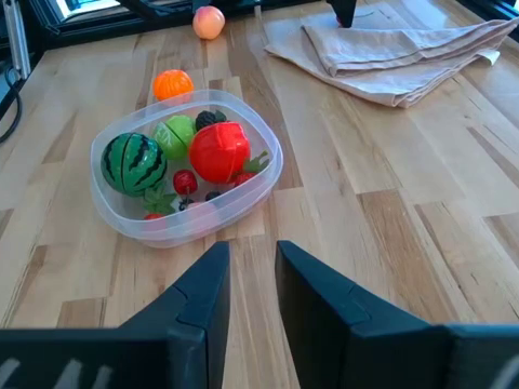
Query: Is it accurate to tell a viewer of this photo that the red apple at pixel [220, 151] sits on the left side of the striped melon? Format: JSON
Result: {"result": "no"}
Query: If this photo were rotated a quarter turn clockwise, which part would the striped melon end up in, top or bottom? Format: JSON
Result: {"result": "top"}
